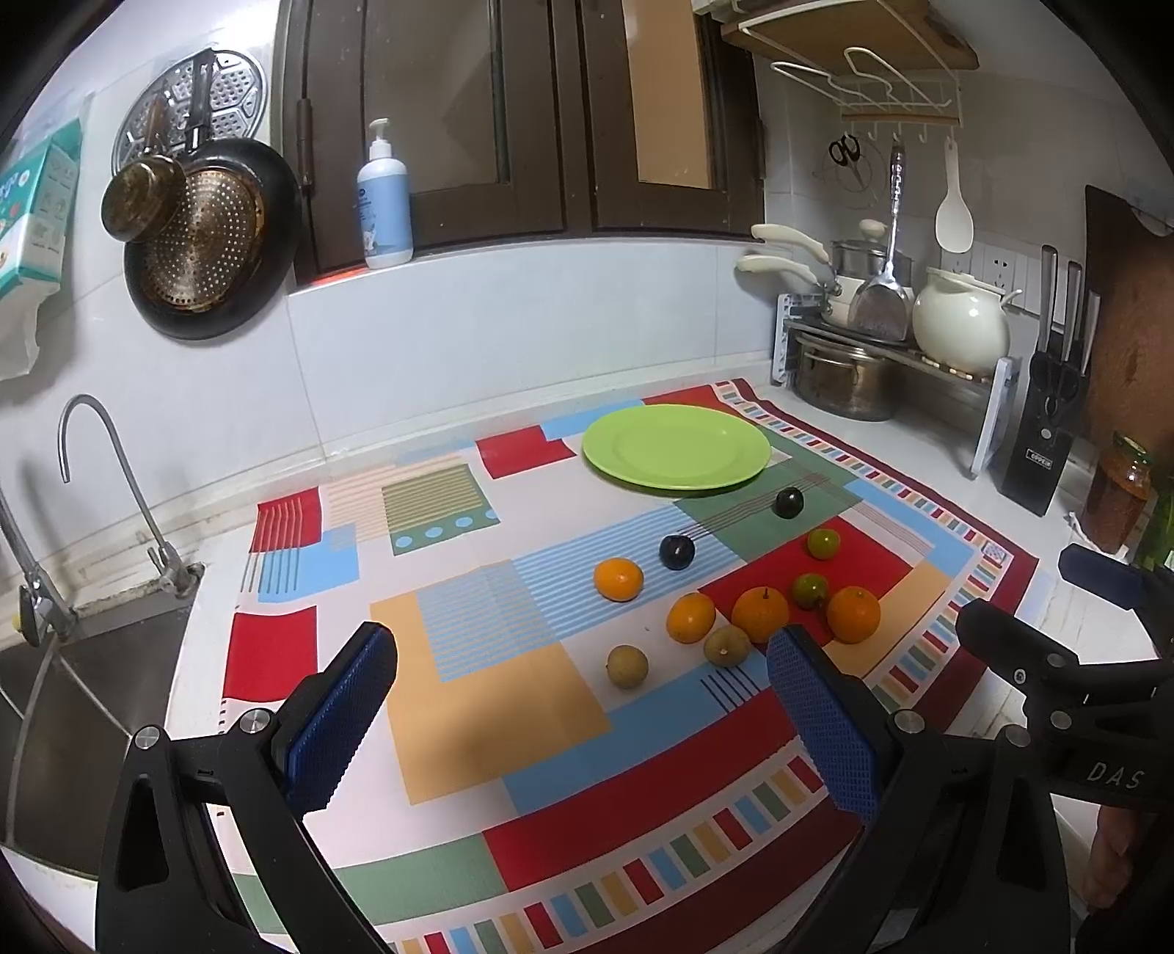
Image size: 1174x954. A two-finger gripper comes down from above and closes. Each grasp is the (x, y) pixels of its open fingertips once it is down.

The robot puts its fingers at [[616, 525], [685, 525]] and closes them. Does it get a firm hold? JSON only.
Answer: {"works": false, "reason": "misses"}

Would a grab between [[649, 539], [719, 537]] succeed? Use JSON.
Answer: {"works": false, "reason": "misses"}

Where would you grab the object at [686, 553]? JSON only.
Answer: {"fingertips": [[639, 561], [714, 558]]}

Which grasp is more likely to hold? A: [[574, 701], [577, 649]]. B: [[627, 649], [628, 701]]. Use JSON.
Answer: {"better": "B", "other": "misses"}

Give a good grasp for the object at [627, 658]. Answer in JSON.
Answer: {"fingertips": [[591, 673], [663, 674]]}

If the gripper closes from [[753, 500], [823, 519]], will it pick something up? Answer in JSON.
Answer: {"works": true}

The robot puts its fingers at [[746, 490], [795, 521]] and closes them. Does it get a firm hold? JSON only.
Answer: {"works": false, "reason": "slips"}

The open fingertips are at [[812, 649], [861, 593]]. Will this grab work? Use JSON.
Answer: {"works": true}

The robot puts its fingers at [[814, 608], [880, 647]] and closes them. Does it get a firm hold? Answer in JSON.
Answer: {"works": false, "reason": "blocked"}

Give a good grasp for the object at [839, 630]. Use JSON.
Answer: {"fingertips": [[797, 627], [894, 618]]}

